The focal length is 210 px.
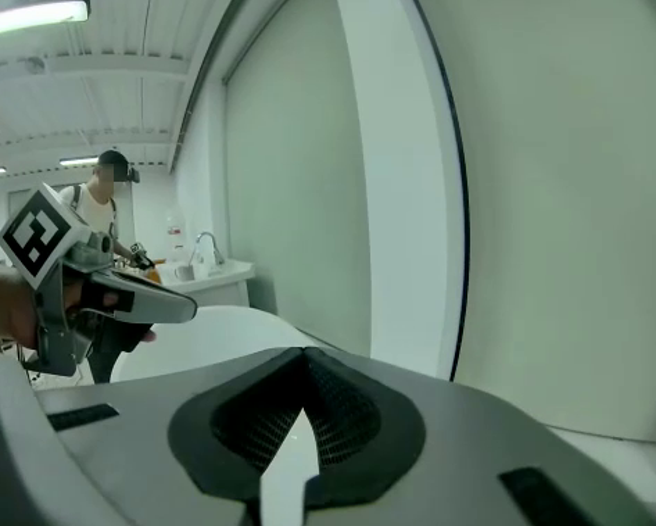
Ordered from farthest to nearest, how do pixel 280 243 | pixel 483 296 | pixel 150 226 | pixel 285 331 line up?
pixel 150 226 → pixel 280 243 → pixel 285 331 → pixel 483 296

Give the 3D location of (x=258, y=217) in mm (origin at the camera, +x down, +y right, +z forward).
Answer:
(-311, -469, 1345)

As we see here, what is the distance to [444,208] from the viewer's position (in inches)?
16.96

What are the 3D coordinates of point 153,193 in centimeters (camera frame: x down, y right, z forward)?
(-179.4, -457.1, 421.0)

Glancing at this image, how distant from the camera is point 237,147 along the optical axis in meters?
1.46

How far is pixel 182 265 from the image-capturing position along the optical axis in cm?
102.7

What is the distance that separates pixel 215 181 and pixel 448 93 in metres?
1.83

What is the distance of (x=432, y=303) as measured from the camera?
49.2 cm

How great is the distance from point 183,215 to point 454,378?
333.8 centimetres

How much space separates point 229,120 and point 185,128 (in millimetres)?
1877

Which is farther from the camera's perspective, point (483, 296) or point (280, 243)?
point (280, 243)

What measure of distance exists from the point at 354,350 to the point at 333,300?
0.25 m

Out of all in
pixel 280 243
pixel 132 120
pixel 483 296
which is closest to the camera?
pixel 483 296

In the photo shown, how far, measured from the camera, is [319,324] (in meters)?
1.06

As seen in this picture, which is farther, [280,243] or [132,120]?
[132,120]

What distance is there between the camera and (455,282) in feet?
1.67

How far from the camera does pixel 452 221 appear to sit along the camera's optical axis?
18.16 inches

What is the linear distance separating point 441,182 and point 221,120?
80.84 inches

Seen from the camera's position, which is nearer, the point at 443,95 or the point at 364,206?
the point at 443,95

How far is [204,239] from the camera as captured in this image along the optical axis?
5.167 feet

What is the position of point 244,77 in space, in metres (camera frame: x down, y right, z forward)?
(-1.490, -0.630, 1.225)

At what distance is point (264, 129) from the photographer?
1.14 m

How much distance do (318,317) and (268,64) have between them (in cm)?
160.9
